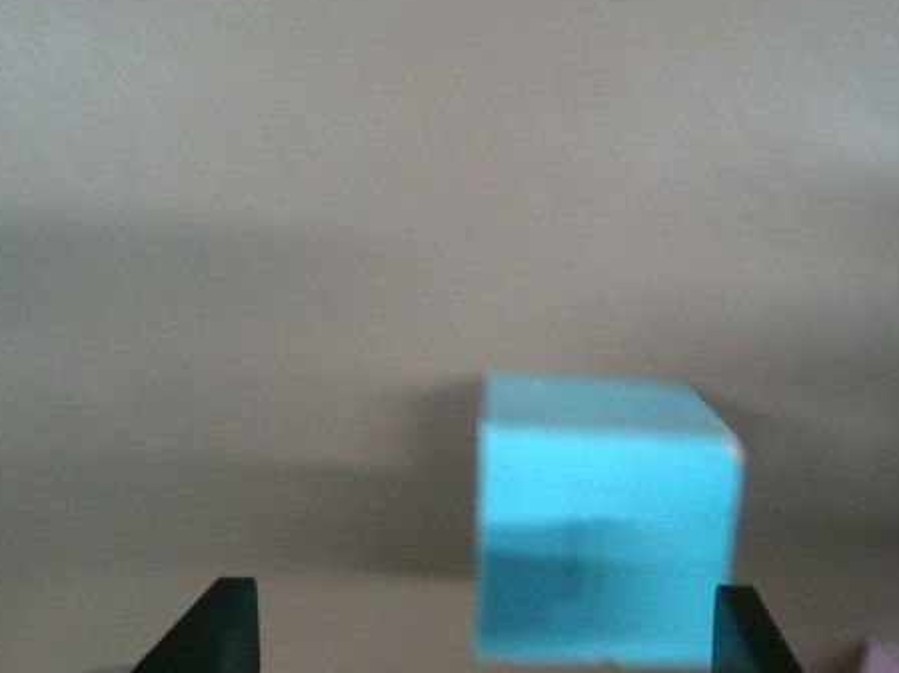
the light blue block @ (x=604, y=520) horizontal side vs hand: right
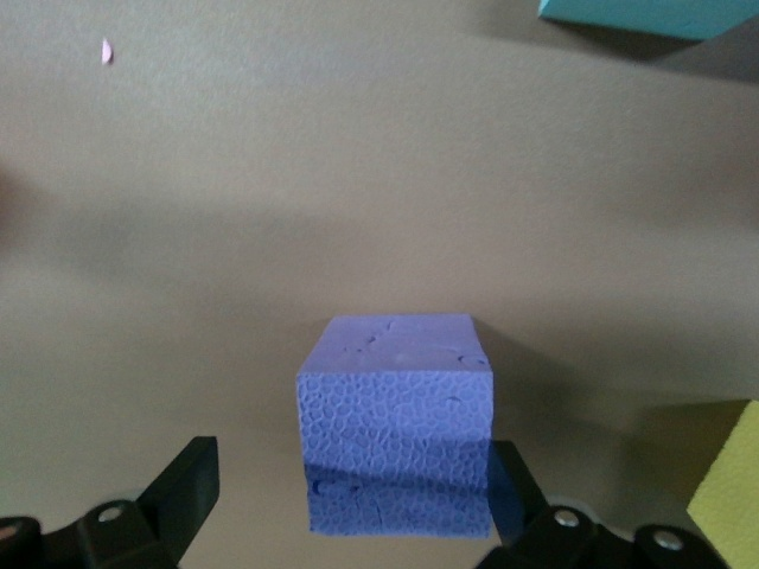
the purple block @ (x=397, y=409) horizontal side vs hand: right
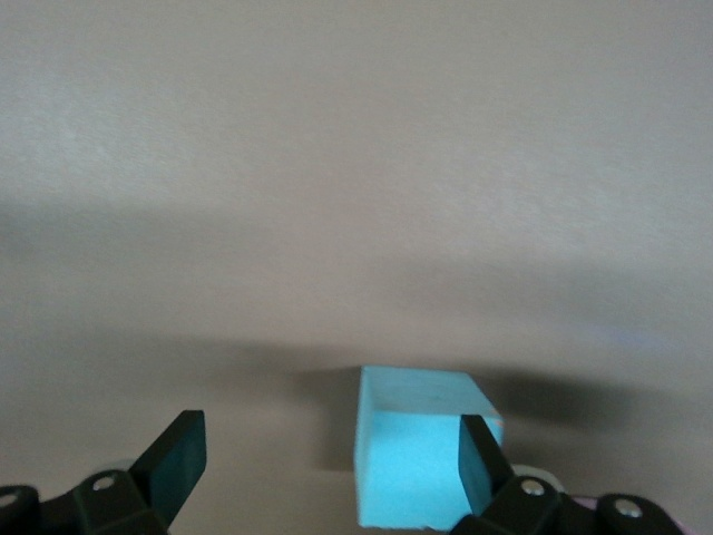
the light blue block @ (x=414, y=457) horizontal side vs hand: right
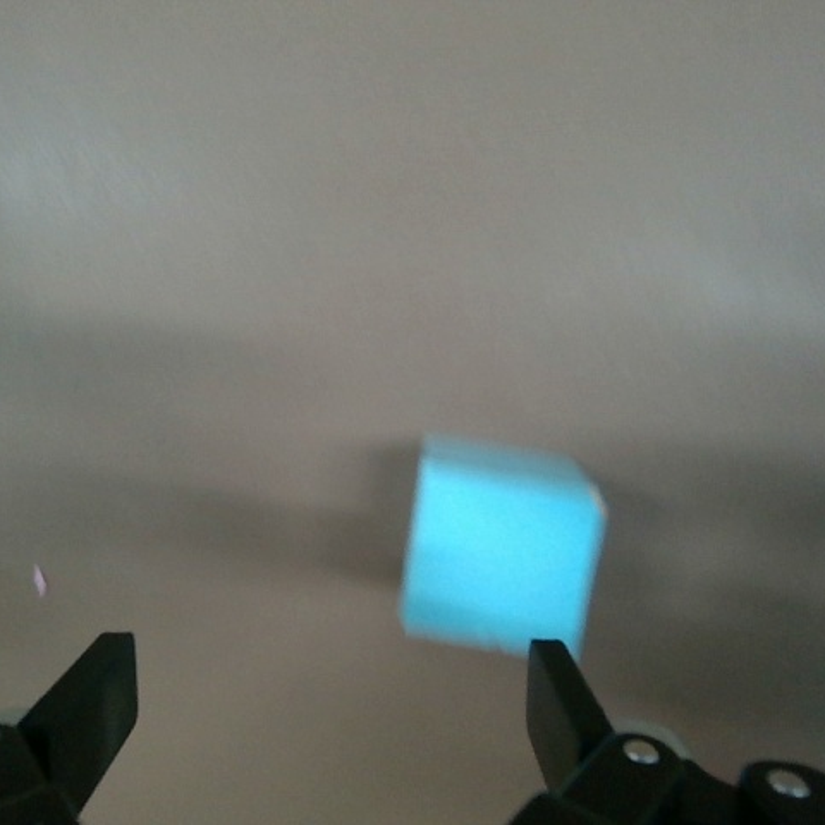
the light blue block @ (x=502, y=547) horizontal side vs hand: right
